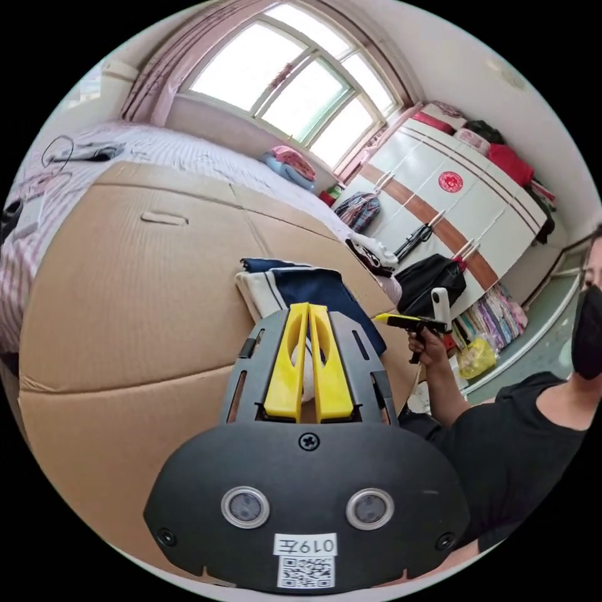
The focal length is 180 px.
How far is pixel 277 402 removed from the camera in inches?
2.56

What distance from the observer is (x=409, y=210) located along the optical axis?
78.29 inches

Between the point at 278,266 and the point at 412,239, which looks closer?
the point at 278,266

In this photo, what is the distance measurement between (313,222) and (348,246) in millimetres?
351

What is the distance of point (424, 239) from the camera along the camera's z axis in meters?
1.85

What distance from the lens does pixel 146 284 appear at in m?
0.20

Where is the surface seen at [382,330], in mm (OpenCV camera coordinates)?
(281, 90, 590)

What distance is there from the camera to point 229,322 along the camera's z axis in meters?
0.26

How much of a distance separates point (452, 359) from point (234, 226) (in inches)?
103.25

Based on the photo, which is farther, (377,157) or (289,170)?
(377,157)

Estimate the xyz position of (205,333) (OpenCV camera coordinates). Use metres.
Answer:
(-0.138, 0.040, 0.225)

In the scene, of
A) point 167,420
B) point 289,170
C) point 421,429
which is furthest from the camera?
point 289,170

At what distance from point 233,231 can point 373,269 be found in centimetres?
93.4

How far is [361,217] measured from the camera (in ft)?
7.65

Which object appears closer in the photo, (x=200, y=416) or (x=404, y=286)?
(x=200, y=416)

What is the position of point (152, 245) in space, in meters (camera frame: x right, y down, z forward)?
(-0.281, -0.109, 0.242)

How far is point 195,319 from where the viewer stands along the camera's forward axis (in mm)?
227

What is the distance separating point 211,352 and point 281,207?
2.750 feet

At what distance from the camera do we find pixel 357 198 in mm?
2354

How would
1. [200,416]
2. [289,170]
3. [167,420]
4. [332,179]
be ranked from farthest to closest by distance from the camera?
1. [332,179]
2. [289,170]
3. [200,416]
4. [167,420]

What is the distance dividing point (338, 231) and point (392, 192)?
5.433ft

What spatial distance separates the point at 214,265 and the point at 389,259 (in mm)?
1133

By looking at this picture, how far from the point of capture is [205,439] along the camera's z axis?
0.04 meters
